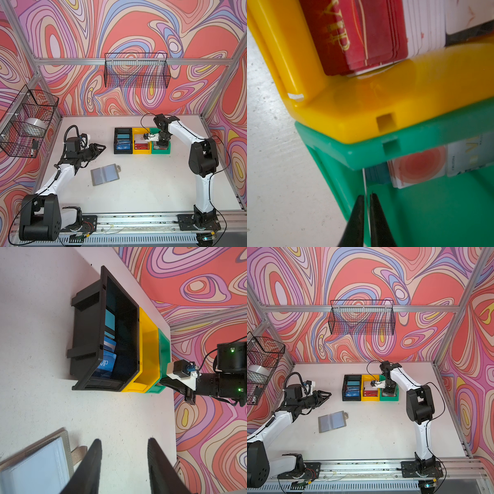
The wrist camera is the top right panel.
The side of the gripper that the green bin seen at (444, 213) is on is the right.
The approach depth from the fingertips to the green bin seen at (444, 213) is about 1.4 centimetres.
